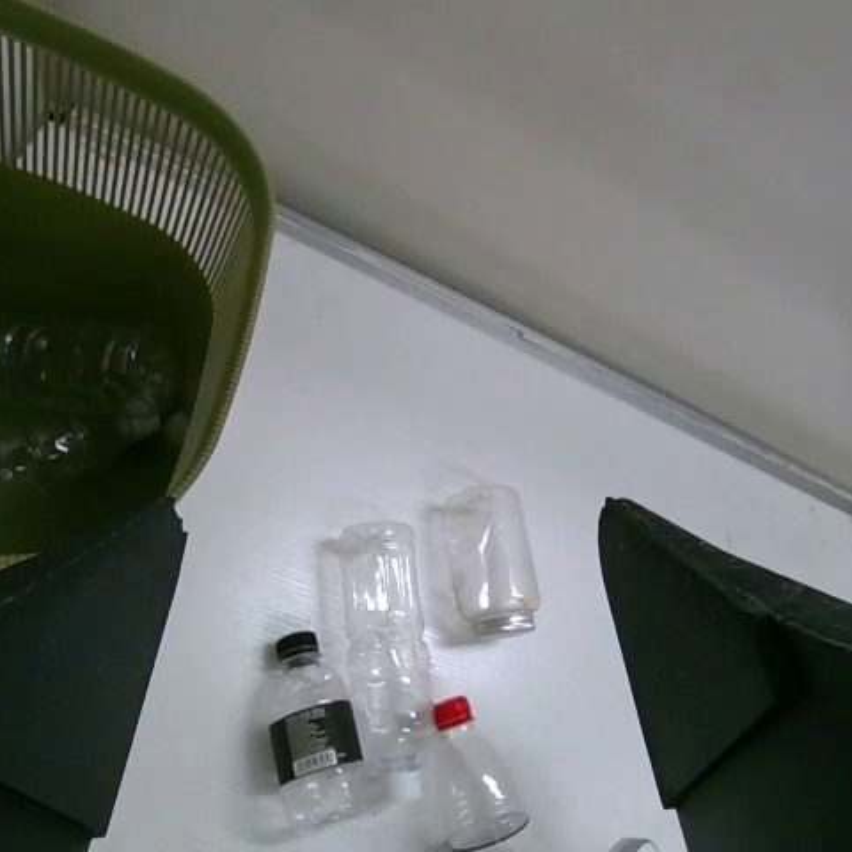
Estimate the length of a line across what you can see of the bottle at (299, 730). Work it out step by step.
Real span ≈ 5.8 cm
Opposite edges: (271, 736), (353, 720)
Apparent span = √((353 - 271)² + (736 - 720)²) = 84 px
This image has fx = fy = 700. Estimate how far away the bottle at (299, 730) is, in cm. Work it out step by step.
Depth = focal length × real span / apparent span = 700 × 5.8 / 84 = 48.3 cm
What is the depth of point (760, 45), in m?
0.507
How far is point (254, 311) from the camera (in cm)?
30.5
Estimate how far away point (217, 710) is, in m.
0.511
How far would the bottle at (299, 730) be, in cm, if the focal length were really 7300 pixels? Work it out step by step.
Depth = focal length × real span / apparent span = 7300 × 5.8 / 84 = 504.0 cm
